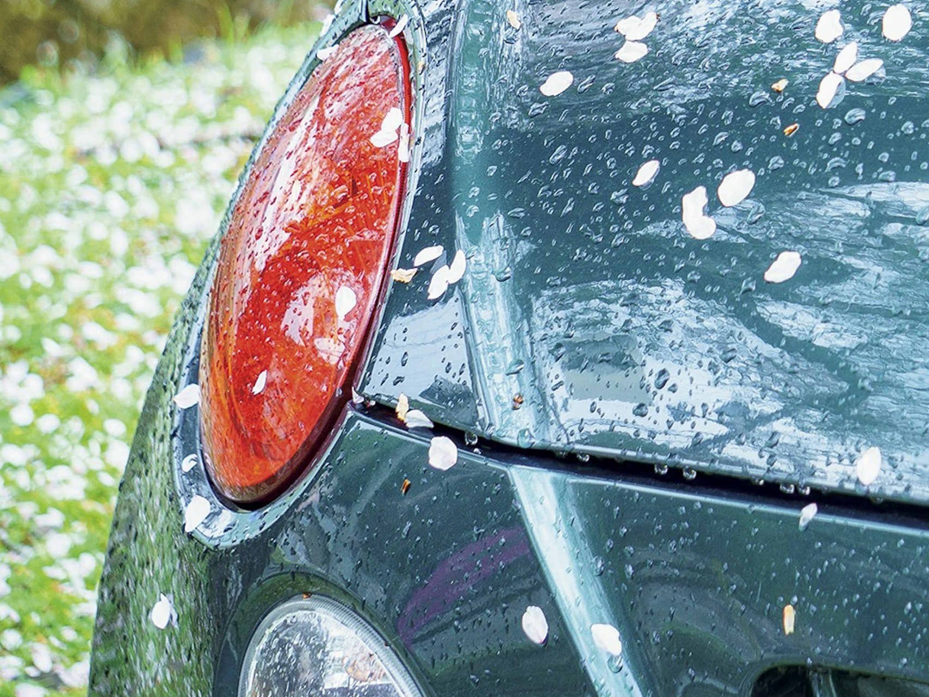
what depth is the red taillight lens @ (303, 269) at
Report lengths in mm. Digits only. 1007
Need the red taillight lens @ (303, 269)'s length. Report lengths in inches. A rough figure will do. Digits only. 8
